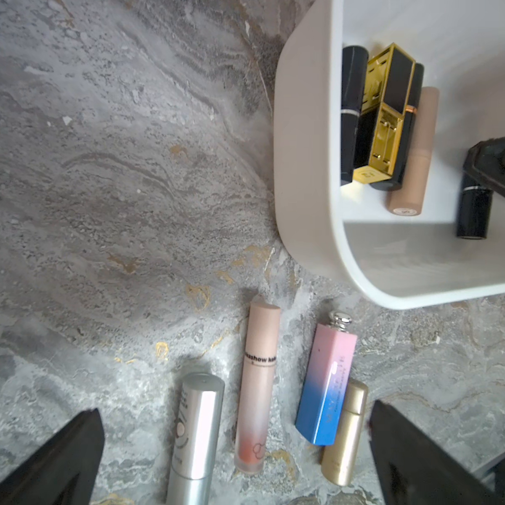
In the camera image, the gold tube at [345, 433] is present on which side of the short black cylinder at [472, 213]: left or right? Format: JSON
=> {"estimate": "left"}
Dragging a cursor across the photo from the left edge to the right edge, which would it pass first, the gold tube at [345, 433] or the silver tube at [197, 433]? Format: JSON
=> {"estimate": "the silver tube"}
To grab the short black cylinder at [472, 213] from the side while staying clear of the pale pink gloss tube at [255, 389], approach from its left or right side, camera's view? Format: JSON
=> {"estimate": "right"}
